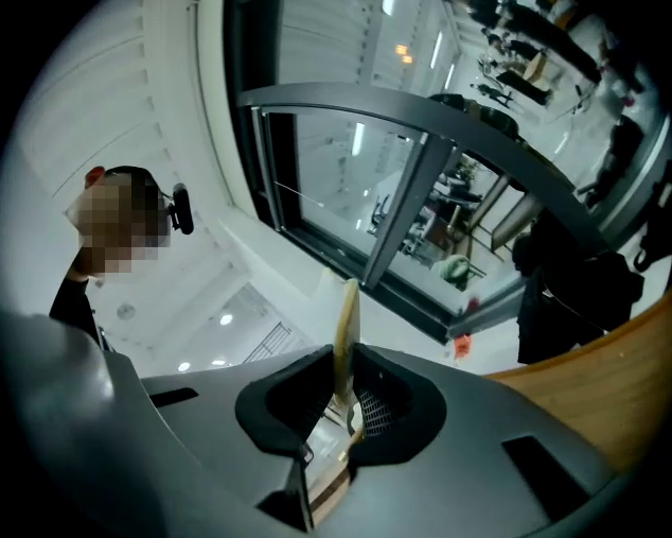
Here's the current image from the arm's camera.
the point at [443, 330] z-depth (cm) ... 86.9
range to the point at [416, 266] (cm) ... 112.0
more remote of the point at [236, 136] and the point at [244, 176] ... point at [244, 176]
depth at the point at [457, 322] (cm) ... 82.2
est. distance the point at [457, 322] to the point at [237, 219] (cm) ... 189.5
